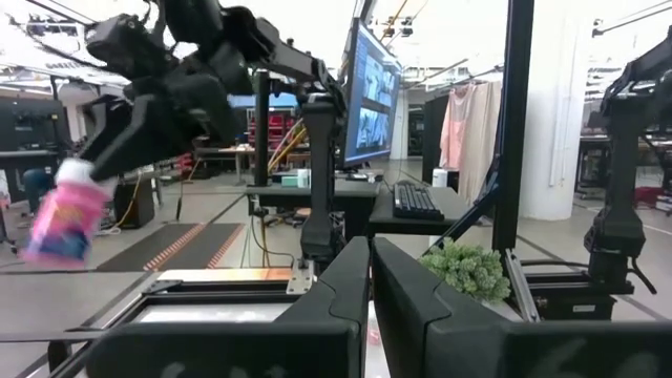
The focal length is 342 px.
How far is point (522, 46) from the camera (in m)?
0.58
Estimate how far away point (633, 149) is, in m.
0.63
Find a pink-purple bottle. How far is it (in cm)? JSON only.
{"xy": [63, 219], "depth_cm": 25.4}
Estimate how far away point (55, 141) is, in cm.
339.1
